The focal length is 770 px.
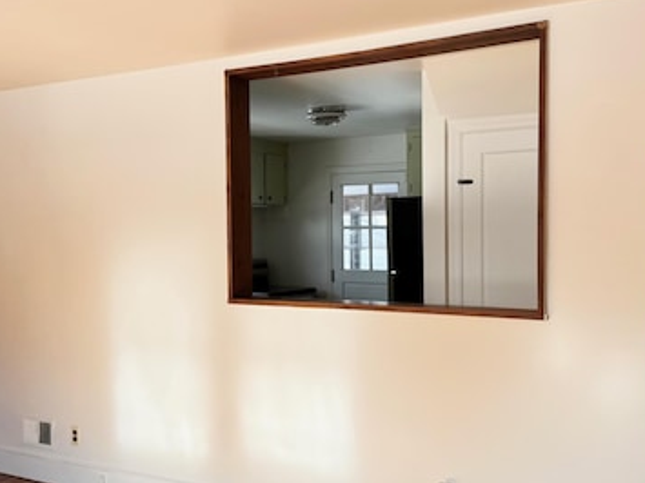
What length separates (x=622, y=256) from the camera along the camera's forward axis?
2978 mm

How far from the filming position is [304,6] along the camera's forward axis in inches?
118

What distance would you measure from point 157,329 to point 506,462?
1930 millimetres

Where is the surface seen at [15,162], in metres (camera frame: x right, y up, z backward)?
(-1.87, 0.48, -4.63)

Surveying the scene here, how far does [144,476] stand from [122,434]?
0.26 meters

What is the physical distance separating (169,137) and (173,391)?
1351 mm

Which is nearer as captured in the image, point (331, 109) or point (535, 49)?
point (535, 49)

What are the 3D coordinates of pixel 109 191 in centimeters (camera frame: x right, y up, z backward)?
(-119, 28, -427)

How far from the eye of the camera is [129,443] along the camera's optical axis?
423 cm

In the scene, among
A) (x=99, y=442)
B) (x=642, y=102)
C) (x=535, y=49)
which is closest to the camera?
(x=642, y=102)

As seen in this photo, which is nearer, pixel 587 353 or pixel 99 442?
pixel 587 353

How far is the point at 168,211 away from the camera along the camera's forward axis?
408 centimetres

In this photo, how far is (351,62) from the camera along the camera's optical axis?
3.61m

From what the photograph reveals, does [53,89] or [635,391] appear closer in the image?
[635,391]

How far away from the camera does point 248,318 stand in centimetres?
386

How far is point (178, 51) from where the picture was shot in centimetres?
371

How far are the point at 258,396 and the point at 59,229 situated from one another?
1.62 metres

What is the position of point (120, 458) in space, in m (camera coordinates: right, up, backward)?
(-1.13, -1.22, -4.27)

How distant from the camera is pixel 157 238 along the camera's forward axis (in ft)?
13.5

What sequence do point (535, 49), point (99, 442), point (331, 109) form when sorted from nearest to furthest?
point (535, 49), point (99, 442), point (331, 109)

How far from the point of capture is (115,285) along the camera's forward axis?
4265 millimetres

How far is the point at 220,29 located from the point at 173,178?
0.99 meters

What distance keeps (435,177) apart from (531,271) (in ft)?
2.24
